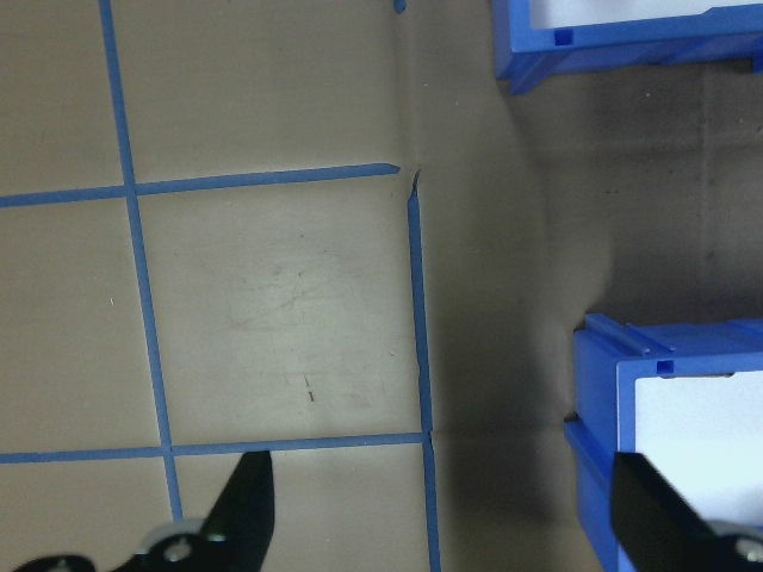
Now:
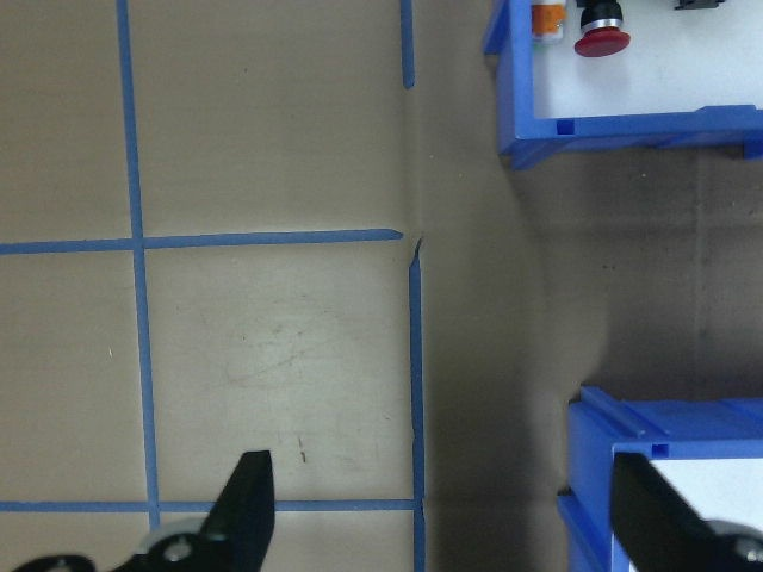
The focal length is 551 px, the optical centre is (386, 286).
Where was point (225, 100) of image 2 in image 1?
[209, 35]
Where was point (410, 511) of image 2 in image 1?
[419, 444]
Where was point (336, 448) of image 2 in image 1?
[343, 386]
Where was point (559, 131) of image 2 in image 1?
[557, 42]
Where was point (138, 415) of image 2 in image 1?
[145, 363]
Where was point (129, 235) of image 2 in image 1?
[120, 182]
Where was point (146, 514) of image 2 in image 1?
[160, 458]
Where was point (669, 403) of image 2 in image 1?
[674, 327]
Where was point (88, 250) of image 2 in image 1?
[81, 200]
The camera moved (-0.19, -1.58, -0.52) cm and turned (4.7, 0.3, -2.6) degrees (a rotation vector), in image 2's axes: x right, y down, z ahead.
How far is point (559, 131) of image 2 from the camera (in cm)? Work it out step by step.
Same point in image 1: (557, 42)
Lens distortion: small
Corrected for the turn = (557, 42) rotated by (-4.7, -0.3, 2.6) degrees = (558, 102)
Shift in y = 102 − 131 = -29 px
Pixels from centre = 102 − 286 = -184 px
Depth = (focal length × move down − pixels from centre × move ahead) ÷ shift = (551 × (-1.58) − (-184) × (-0.52)) ÷ (-29) = (-870.58 − 95.68) ÷ (-29) = -966.26 ÷ (-29) = 33.3 cm
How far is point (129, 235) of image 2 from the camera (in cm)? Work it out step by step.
Same point in image 1: (120, 182)
Lens distortion: small
Corrected for the turn = (120, 182) rotated by (-4.7, -0.3, 2.6) degrees = (124, 216)
Shift in y = 216 − 235 = -19 px
Pixels from centre = 216 − 286 = -70 px
Depth = (focal length × move down − pixels from centre × move ahead) ÷ shift = (551 × (-1.58) − (-70) × (-0.52)) ÷ (-19) = (-870.58 − 36.4) ÷ (-19) = -906.98 ÷ (-19) = 47.7 cm
